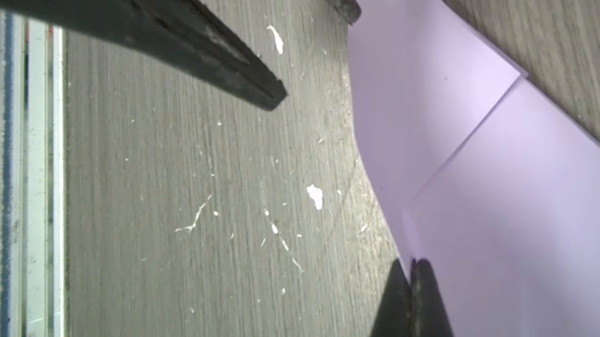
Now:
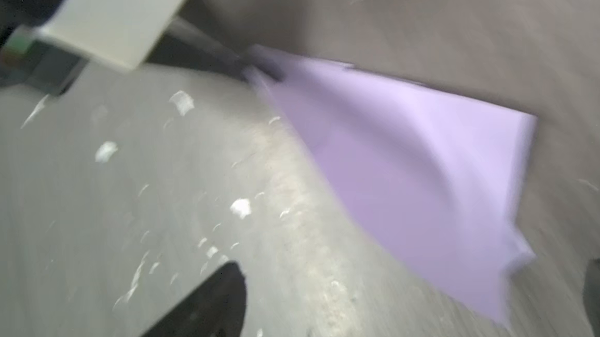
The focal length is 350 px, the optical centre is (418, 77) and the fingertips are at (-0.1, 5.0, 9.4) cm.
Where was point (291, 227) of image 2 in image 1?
[366, 251]
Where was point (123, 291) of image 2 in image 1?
[184, 223]
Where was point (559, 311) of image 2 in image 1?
out of view
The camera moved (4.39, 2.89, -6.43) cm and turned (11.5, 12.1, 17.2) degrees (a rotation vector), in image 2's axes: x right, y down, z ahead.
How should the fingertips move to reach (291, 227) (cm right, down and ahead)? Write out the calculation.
In image 1: (366, 251)
Lens distortion: small
With the camera's turn undone = (366, 251) rotated by (-11.5, -12.1, -17.2) degrees = (352, 381)
Disparity in y = 381 - 227 = 154 px
Pixels from centre = 381 - 77 = 304 px
Depth = (focal length * move down - pixels from centre * move ahead) / disparity = (350 * 2.89 - 304 * (-6.43)) / 154 = (1011.5 - (-1954.72)) / 154 = 2966.22 / 154 = 19.3 cm
Right of the camera ~ -6.9 cm
Down from the camera ~ 7.7 cm
Offset = (right, down, depth) - fingertips = (-6.9, 7.7, 19.3) - (-0.1, 5.0, 9.4) = (-6.8, 2.7, 9.9) cm
Between the fingers? no
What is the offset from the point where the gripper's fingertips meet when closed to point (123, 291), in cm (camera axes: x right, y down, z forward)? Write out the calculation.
In image 1: (184, 223)
Lens distortion: small
With the camera's turn undone = (184, 223) rotated by (-11.5, -12.1, -17.2) degrees = (98, 458)
Disparity in y = 458 - 291 = 167 px
Pixels from centre = 458 - 77 = 381 px
Depth = (focal length * move down - pixels from centre * move ahead) / disparity = (350 * 2.89 - 381 * (-6.43)) / 167 = (1011.5 - (-2449.83)) / 167 = 3461.33 / 167 = 20.7 cm
Right of the camera ~ -17.5 cm
Down from the camera ~ 11.9 cm
Offset = (right, down, depth) - fingertips = (-17.5, 11.9, 20.7) - (-0.1, 5.0, 9.4) = (-17.4, 6.9, 11.3) cm
Between the fingers? no
